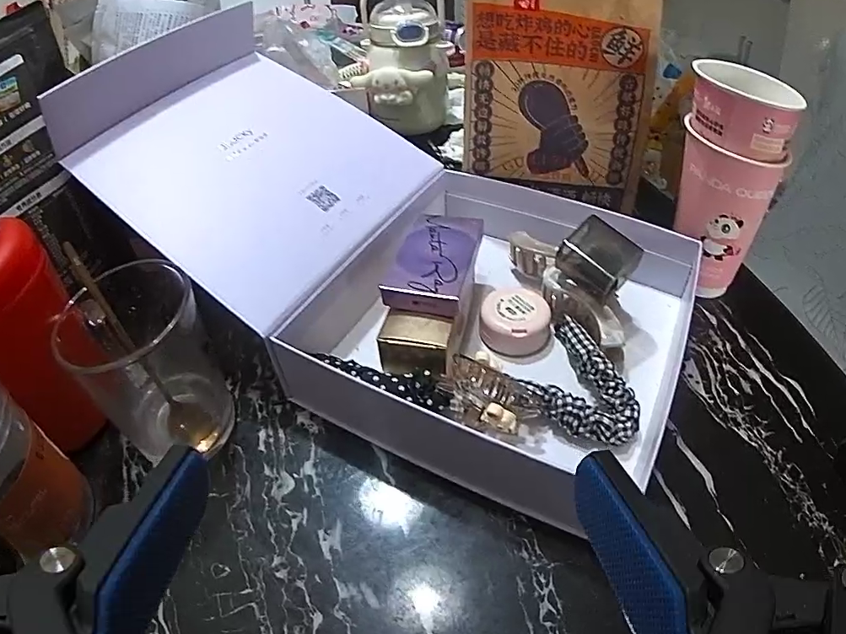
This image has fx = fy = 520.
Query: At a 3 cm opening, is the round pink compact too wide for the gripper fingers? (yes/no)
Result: Yes.
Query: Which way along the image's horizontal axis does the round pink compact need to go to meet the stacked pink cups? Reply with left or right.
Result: Right.
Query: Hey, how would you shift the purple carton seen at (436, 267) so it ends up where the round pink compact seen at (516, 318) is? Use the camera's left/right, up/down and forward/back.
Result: Right: 5.4 cm, then down: 3.2 cm, then forward: 0.6 cm.
